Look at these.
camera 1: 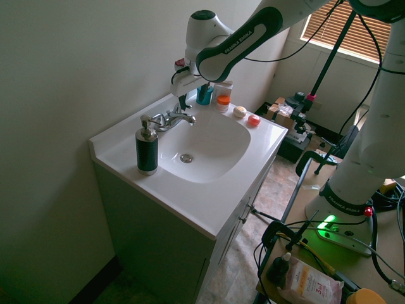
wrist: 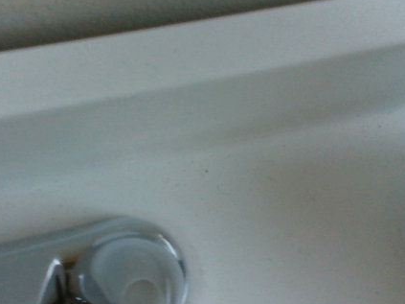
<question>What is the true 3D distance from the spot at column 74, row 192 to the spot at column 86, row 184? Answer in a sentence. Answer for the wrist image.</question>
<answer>Taking depth into account, the spot at column 74, row 192 and the spot at column 86, row 184 are 0.5 centimetres apart.</answer>
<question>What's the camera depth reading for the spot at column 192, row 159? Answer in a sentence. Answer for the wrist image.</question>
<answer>The distance between the camera and the spot at column 192, row 159 comes out to 23.6 centimetres.</answer>
